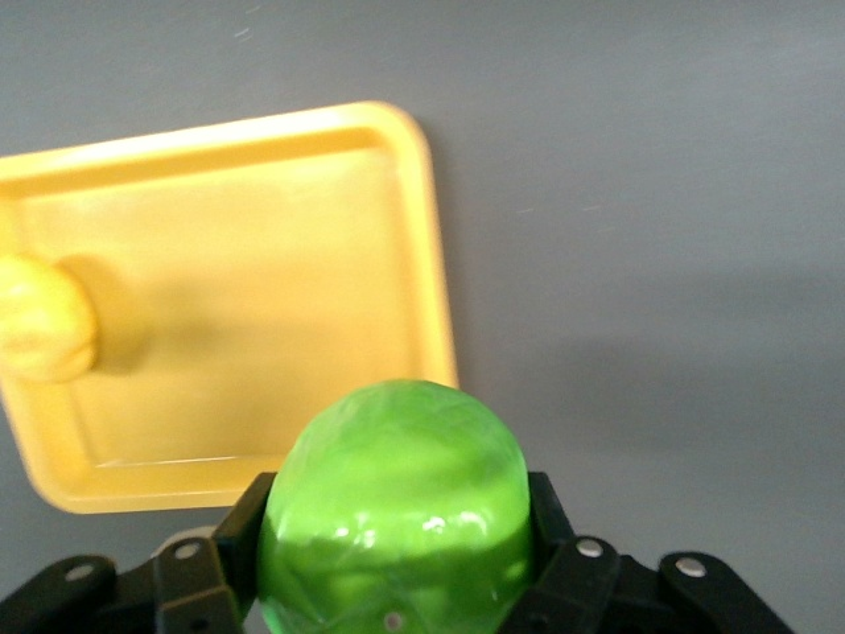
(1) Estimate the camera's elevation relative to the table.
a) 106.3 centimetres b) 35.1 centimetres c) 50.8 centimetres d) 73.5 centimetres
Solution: b
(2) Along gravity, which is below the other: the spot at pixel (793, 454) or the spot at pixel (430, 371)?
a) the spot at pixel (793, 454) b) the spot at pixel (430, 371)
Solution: a
